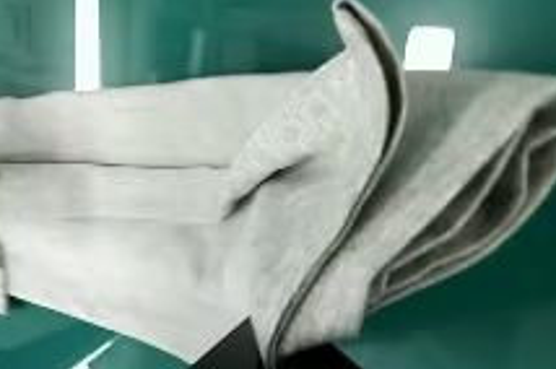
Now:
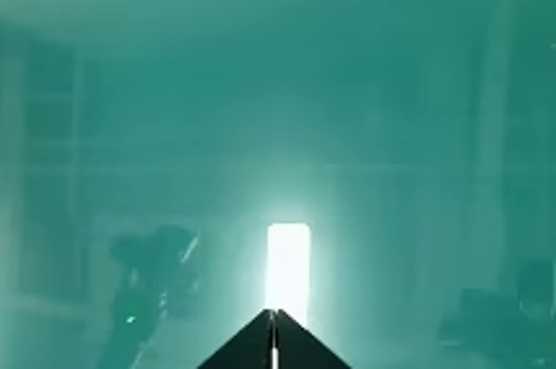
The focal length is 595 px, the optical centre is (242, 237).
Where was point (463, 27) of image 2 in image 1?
out of view
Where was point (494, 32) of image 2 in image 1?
out of view
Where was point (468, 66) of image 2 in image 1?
out of view
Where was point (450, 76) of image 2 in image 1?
out of view
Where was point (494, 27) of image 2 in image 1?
out of view
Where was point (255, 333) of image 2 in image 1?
on the gripper
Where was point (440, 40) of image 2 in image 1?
out of view
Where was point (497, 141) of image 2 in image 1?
out of view
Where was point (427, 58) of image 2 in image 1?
out of view
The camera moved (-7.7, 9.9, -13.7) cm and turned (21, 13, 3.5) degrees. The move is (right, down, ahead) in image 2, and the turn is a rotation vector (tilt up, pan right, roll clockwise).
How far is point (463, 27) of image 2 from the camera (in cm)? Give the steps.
Same point in image 1: out of view, so can't triangulate
Estimated depth ≈ 37.0 cm
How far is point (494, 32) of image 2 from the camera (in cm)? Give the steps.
Same point in image 1: out of view, so can't triangulate
Estimated depth ≈ 36.4 cm
